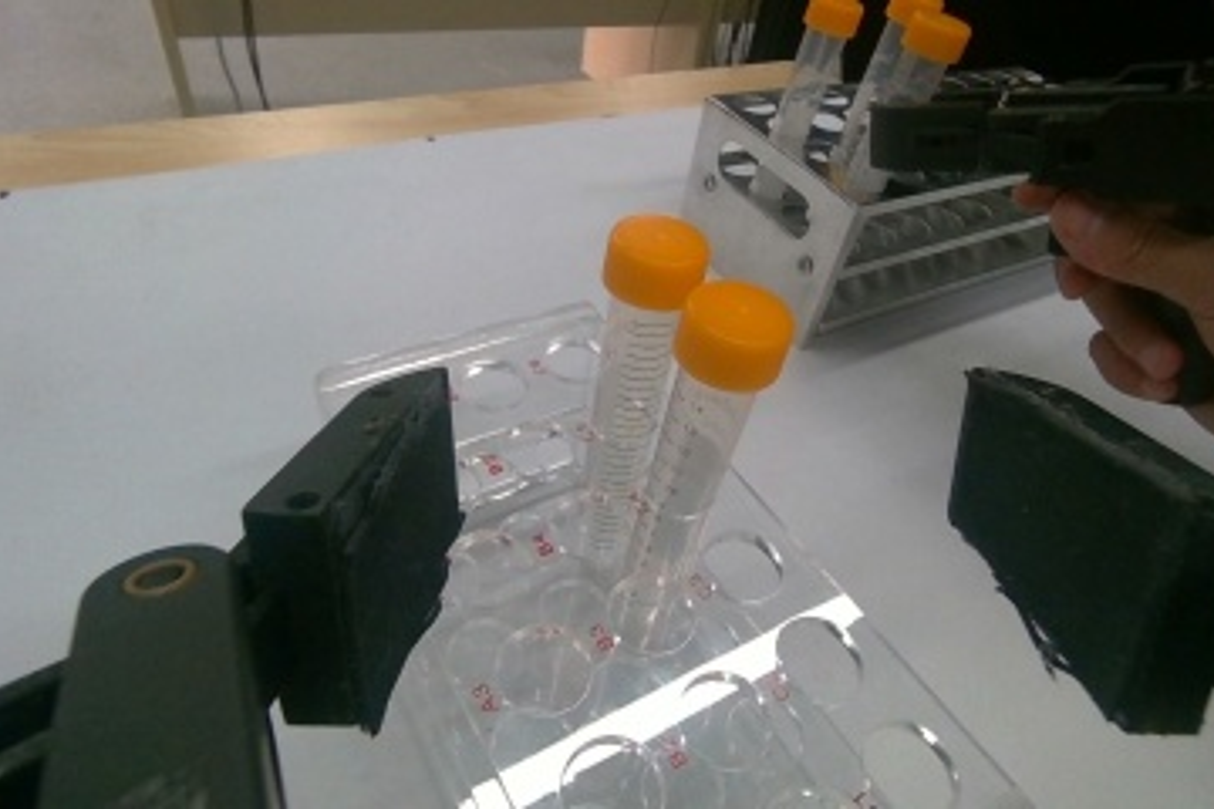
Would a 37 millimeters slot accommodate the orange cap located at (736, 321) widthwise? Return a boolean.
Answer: True
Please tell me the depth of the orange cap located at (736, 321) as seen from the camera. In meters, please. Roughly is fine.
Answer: Maybe 0.13 meters.
